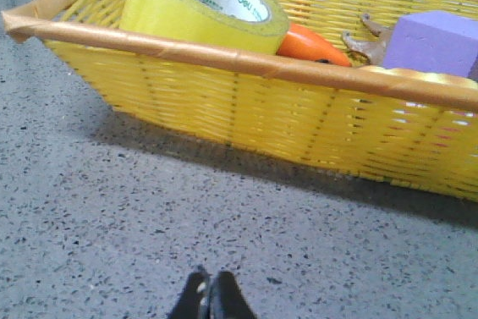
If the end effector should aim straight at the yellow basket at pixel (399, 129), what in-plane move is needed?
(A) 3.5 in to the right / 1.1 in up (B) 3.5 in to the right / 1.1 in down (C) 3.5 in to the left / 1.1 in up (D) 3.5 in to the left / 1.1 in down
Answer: A
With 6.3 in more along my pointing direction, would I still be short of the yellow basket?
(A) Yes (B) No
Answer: B
